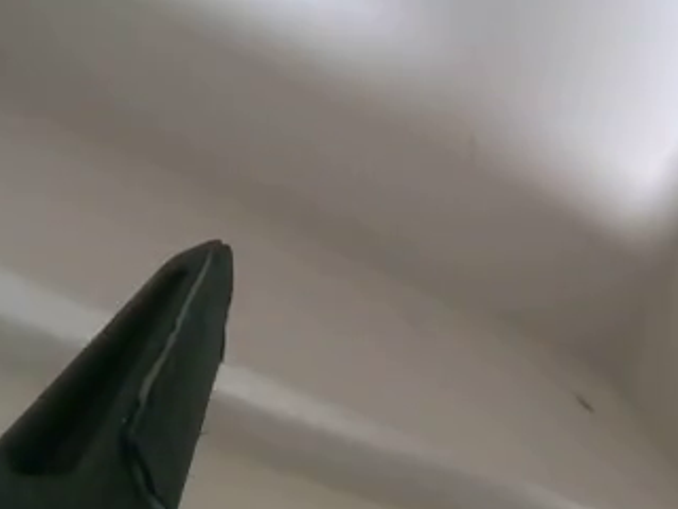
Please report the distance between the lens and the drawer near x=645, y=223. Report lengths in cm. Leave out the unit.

29.8

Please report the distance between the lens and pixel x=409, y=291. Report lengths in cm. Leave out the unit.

29.1

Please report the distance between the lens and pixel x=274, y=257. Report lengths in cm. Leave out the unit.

25.8

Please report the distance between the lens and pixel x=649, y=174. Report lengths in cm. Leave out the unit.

29.1

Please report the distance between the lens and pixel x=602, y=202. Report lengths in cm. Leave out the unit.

29.6

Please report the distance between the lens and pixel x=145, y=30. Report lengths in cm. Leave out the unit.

27.4

